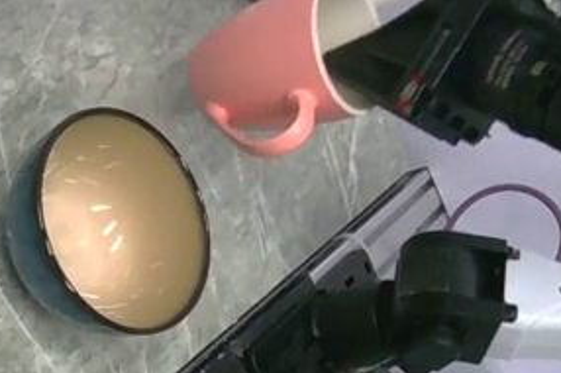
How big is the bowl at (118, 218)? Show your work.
True span ~ 11.9 cm
Edges: (88, 324), (136, 116)
Span in the image = sqrt((136 - 88)**2 + (324 - 116)**2) = 213 px
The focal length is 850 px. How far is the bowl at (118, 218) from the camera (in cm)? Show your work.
Distance from the camera = focal length * true span / span in the image = 850 * 11.9 / 213 = 47.5 cm
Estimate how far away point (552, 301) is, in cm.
53.9
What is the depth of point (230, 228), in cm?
61.9
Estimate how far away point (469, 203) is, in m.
0.861
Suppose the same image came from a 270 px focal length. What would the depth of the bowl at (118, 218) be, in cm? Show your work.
Distance from the camera = focal length * true span / span in the image = 270 * 11.9 / 213 = 15.1 cm
